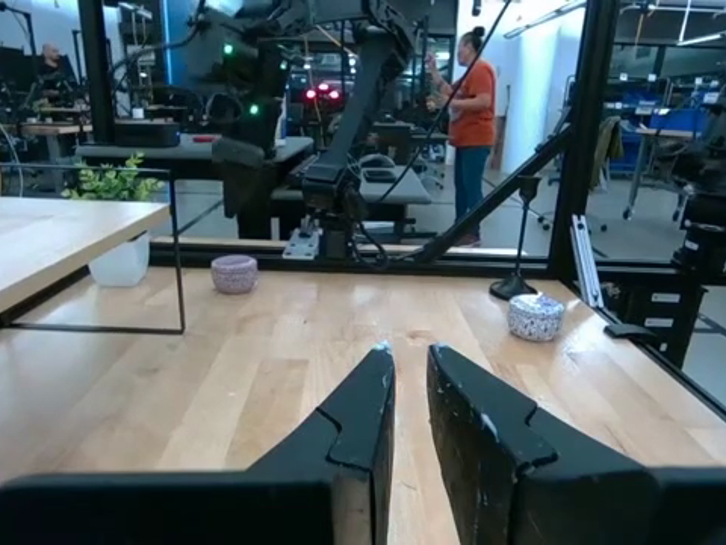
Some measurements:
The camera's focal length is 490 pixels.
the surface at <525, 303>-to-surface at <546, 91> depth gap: 152.9 inches
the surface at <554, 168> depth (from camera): 30.6 inches
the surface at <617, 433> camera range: 16.0 inches
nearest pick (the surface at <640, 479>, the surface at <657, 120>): The surface at <640, 479>
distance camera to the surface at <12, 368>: 18.1 inches
